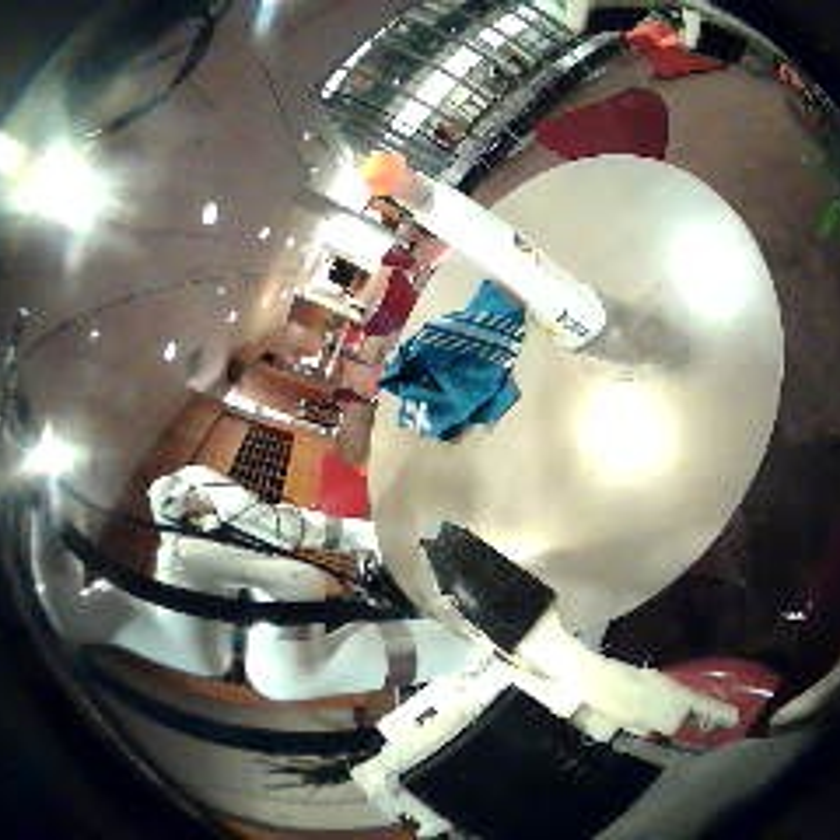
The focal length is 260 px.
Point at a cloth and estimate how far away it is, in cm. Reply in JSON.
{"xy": [449, 376], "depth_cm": 41.3}
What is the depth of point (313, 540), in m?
0.613
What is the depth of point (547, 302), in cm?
22.8
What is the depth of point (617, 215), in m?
0.280
